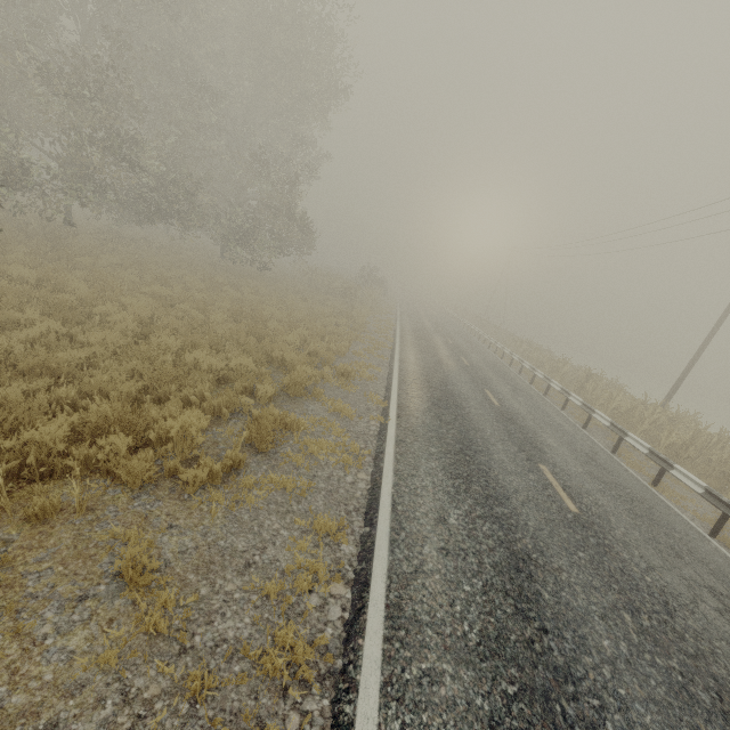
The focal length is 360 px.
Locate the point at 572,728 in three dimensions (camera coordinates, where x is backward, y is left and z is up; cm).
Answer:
(-313, -178, -312)

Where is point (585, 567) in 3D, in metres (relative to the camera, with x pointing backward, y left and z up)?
(-5.31, -3.21, -2.95)

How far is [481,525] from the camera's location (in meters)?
5.59

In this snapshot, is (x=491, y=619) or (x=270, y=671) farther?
(x=491, y=619)

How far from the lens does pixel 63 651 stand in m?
2.76

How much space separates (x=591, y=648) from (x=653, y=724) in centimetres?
68

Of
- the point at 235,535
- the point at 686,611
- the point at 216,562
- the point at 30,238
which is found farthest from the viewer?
the point at 30,238

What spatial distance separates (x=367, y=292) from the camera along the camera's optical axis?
30188 millimetres

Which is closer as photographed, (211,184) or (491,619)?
(491,619)

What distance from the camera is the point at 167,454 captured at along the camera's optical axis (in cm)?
524

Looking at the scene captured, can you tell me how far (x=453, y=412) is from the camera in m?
10.4

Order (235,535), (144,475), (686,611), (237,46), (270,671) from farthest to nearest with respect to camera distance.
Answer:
(237,46)
(686,611)
(144,475)
(235,535)
(270,671)

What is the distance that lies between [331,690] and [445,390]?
9950 mm

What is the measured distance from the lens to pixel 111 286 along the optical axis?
37.4 feet

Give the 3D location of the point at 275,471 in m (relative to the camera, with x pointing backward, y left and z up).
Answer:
(-5.67, 1.39, -1.66)

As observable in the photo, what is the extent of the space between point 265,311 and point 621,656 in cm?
1359

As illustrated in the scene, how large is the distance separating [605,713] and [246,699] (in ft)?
10.5

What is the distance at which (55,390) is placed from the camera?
5469 millimetres

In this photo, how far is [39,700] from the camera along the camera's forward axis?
2.47 m

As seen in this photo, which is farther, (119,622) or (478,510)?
(478,510)

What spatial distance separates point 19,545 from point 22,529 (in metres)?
0.24
